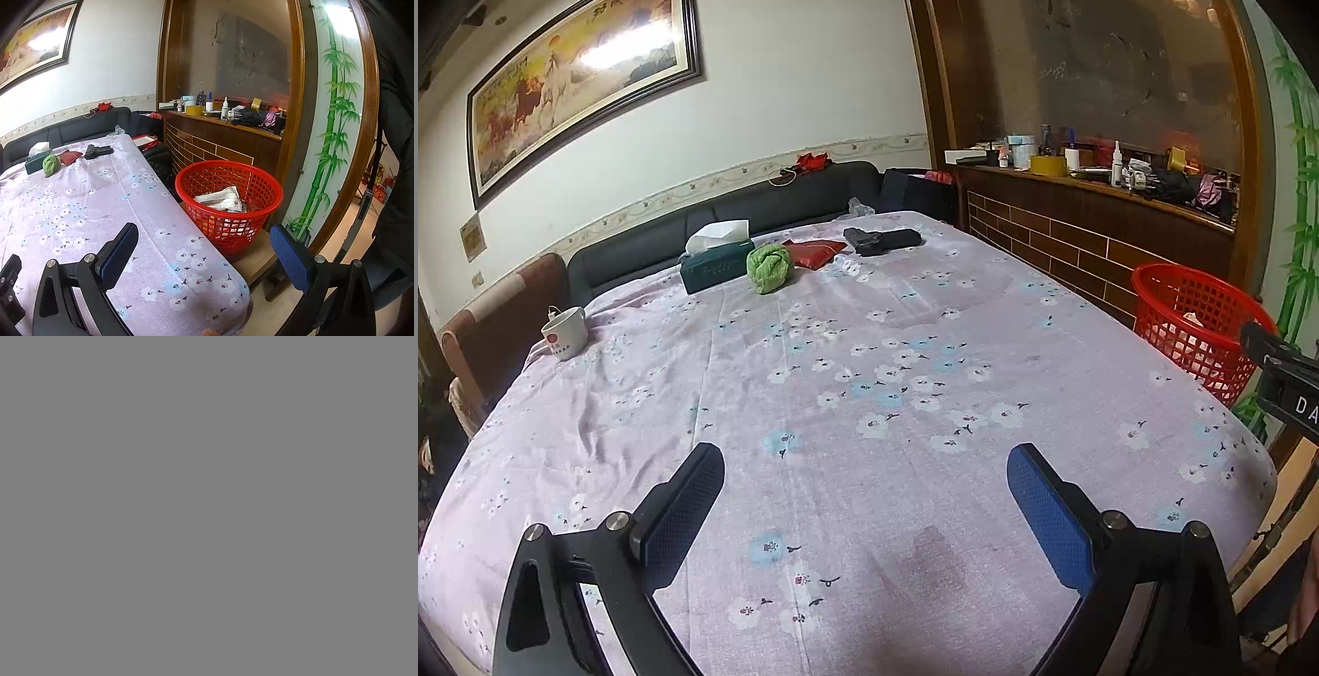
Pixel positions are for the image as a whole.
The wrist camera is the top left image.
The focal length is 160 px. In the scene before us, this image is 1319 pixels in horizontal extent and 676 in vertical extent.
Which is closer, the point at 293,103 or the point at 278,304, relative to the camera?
the point at 293,103

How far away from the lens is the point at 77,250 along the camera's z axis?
0.550ft

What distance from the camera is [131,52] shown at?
1.26m

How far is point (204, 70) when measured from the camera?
962mm

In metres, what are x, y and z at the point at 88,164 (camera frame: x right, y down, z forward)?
(-0.384, -0.046, 0.424)

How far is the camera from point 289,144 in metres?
0.46

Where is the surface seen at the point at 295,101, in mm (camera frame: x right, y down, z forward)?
(286, -246, 397)

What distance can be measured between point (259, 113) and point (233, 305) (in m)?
0.62

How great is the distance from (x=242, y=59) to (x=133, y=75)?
1.40 metres

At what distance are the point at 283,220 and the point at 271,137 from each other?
0.42 metres

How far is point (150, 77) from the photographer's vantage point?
1542 millimetres

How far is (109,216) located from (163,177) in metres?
0.89

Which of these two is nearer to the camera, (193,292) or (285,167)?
(193,292)

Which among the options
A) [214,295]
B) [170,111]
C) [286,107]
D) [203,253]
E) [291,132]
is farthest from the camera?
[170,111]

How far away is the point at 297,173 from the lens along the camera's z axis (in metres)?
0.56

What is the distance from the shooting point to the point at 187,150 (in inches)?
38.00

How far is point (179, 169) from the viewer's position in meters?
1.16
